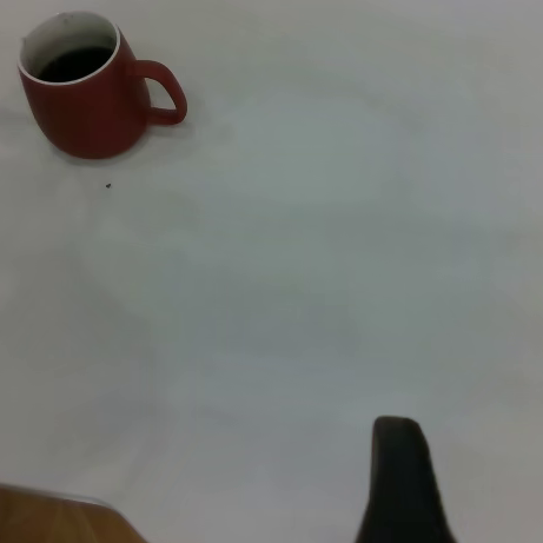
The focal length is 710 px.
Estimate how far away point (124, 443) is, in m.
0.484
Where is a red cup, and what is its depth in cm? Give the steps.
Position in the image: (86, 105)
Endpoints: (33, 113), (136, 59)
Apparent size = sqrt((136 - 33)**2 + (113 - 59)**2) = 116 px
Real size ~ 9.1 cm
Distance = focal length * real size / apparent size = 710 * 9.1 / 116 = 55.7 cm
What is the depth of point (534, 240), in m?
0.552
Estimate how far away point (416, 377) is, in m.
0.500
